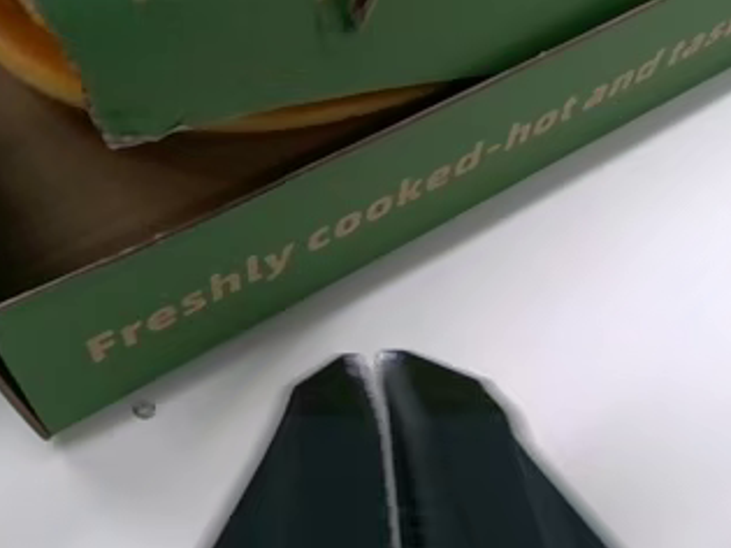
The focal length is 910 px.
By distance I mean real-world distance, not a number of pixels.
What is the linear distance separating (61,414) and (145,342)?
0.063 ft

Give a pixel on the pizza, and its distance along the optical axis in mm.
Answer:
(5,24), 162 mm

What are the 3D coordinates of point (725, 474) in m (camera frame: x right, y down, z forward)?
(0.060, 0.034, 0.154)

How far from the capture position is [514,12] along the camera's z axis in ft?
0.527

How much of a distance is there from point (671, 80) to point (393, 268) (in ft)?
0.258

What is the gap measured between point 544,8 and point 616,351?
0.064 m

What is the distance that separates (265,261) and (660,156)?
9.8cm

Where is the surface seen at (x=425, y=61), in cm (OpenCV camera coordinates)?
(1.0, -3.6, 15.5)

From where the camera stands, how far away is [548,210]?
19.1 cm

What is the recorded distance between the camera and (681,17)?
186mm

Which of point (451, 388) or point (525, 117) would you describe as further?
point (525, 117)

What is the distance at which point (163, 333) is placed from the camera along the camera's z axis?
150 mm

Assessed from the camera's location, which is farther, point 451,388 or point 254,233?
point 254,233

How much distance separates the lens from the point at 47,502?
0.149 m

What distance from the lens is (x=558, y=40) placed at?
174mm

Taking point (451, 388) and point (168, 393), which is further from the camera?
point (168, 393)

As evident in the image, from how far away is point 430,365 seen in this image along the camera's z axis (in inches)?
3.55

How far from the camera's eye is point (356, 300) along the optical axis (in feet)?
0.575
